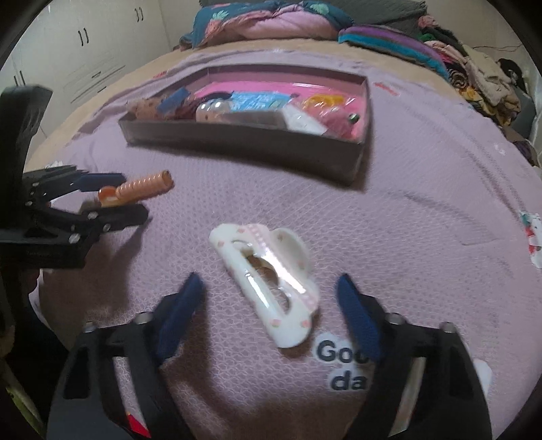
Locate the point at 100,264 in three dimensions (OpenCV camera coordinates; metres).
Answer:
(-0.141, 0.035, 0.128)

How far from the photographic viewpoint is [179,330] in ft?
0.252

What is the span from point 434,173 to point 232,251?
20.0 cm

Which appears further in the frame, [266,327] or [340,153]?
[340,153]

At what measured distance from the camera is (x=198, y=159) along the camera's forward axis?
0.185 meters

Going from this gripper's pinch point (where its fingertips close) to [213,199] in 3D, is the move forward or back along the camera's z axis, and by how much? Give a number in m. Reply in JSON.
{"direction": "forward", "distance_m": 0.025}

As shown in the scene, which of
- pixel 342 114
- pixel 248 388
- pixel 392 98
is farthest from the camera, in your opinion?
pixel 392 98

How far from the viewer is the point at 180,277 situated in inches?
4.80

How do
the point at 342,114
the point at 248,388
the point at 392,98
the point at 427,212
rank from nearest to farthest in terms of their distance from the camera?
the point at 248,388 → the point at 427,212 → the point at 342,114 → the point at 392,98

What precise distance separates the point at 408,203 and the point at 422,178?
44 mm

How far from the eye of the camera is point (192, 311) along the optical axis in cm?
9.5

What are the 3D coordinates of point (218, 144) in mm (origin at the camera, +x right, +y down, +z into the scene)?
(-46, -71, 177)

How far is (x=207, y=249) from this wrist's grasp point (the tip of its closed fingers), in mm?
46

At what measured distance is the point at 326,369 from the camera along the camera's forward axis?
3.48 inches

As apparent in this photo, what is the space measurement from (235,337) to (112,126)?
1.403 ft

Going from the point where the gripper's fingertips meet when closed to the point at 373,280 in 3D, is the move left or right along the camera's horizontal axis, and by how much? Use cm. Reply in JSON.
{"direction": "right", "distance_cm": 6.2}

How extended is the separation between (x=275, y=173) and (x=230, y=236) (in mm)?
74

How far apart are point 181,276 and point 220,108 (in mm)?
162

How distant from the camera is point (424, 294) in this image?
0.100 m

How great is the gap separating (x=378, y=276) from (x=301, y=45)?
931 mm

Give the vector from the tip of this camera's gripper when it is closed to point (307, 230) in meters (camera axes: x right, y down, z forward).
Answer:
(0.024, -0.031, 0.006)

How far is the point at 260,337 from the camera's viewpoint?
0.101 metres

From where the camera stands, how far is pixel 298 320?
0.085m

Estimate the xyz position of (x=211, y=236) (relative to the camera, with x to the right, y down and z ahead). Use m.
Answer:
(-0.033, 0.008, 0.116)

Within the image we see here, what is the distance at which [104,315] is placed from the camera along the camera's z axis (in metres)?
0.105

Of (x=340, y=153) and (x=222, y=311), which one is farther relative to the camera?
(x=340, y=153)

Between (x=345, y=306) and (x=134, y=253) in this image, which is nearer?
(x=345, y=306)
